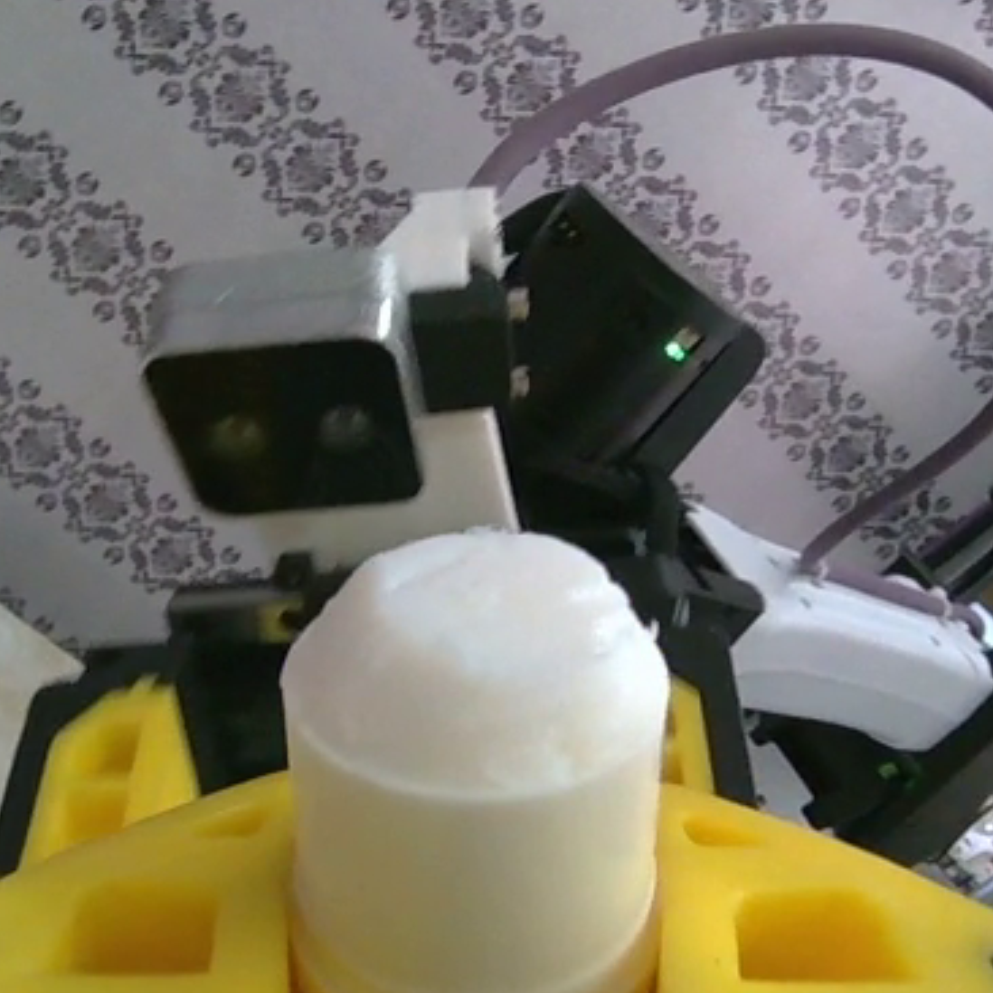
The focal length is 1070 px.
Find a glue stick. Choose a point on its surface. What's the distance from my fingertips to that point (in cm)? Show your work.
Where the fingertips would meet: at (474, 835), depth: about 9.4 cm
Glue stick: at (478, 682), depth: about 5.7 cm
Forward = object depth - fingertip depth = 5.7 - 9.4 = -3.7 cm
Right of the fingertips: about 0.0 cm
Down from the fingertips: about -2.2 cm
Straight-line distance = sqrt(forward^2 + right^2 + down^2) = sqrt((-3.7)^2 + 0.0^2 + (-2.2)^2) = 4.3 cm
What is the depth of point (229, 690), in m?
0.217
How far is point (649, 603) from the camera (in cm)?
19.1
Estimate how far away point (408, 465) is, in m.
0.183
